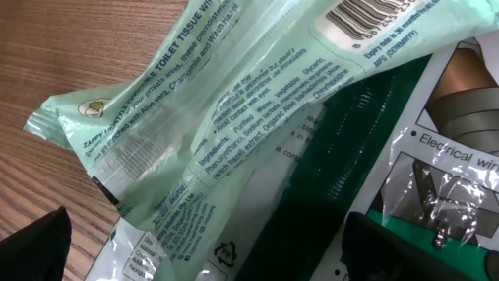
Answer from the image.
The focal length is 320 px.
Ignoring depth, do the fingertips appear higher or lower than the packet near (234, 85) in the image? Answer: lower
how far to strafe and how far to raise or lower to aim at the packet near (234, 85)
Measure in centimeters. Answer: right 0.7 centimeters, up 4.2 centimeters
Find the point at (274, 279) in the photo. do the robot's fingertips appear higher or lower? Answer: higher
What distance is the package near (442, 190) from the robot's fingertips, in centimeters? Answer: 6.6 centimeters
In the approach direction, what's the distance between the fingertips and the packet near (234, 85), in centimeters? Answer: 0.6 centimeters
